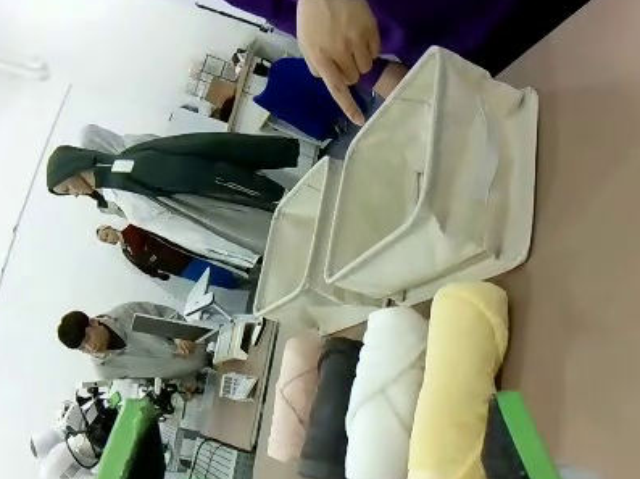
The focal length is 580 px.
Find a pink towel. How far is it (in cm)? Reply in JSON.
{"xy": [295, 399], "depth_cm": 97.5}
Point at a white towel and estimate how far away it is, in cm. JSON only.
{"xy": [389, 371], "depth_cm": 66.1}
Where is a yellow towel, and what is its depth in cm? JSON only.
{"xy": [468, 334], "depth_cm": 54.0}
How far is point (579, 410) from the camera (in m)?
0.447
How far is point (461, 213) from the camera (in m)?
0.553
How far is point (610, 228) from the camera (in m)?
0.471
